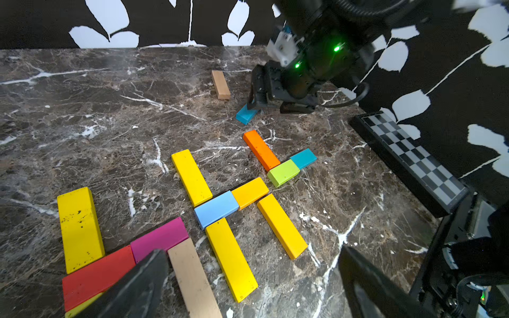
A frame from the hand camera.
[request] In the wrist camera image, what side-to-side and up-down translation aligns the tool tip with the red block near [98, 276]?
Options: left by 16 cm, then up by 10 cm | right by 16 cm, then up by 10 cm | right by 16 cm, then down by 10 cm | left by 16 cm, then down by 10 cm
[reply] left by 16 cm, then down by 10 cm
